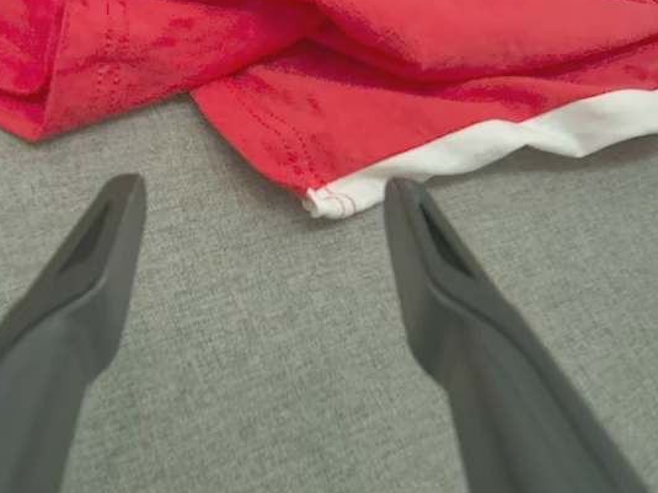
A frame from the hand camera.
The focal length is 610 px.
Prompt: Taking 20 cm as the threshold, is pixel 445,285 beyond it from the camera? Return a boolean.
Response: False

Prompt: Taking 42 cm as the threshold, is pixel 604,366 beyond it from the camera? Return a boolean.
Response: False

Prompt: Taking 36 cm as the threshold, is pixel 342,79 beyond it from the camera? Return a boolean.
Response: False

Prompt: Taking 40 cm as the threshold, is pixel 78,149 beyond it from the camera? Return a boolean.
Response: False

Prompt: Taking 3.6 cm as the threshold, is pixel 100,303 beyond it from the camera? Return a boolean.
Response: True

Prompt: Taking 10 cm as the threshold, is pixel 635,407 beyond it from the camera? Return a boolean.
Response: True

